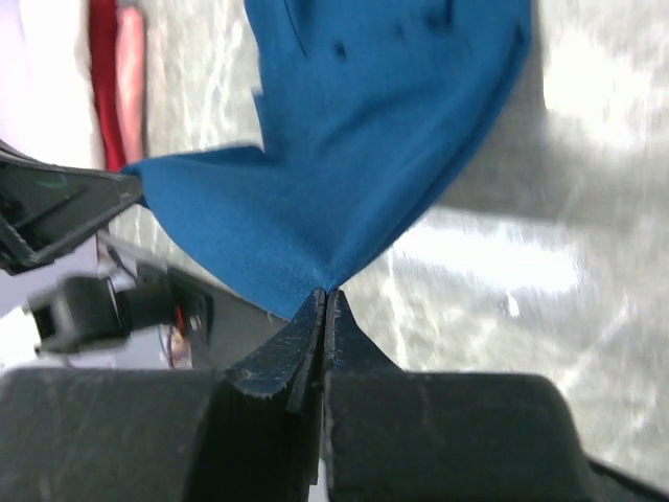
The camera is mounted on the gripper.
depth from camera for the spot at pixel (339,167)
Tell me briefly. Relative to the camera, the spot at pixel (339,167) sits at a depth of 0.282 m.
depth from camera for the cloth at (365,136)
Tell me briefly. Relative to the camera, the cloth at (365,136) sits at a depth of 0.278 m.
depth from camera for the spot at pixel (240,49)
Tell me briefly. Relative to the camera, the spot at pixel (240,49) sits at a depth of 0.377 m.
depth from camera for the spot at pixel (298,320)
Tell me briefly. Relative to the camera, the spot at pixel (298,320) sits at a depth of 0.111 m.
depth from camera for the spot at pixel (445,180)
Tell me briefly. Relative to the camera, the spot at pixel (445,180) sits at a depth of 0.211 m.
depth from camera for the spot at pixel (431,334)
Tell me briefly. Relative to the camera, the spot at pixel (431,334) sits at a depth of 0.286 m.
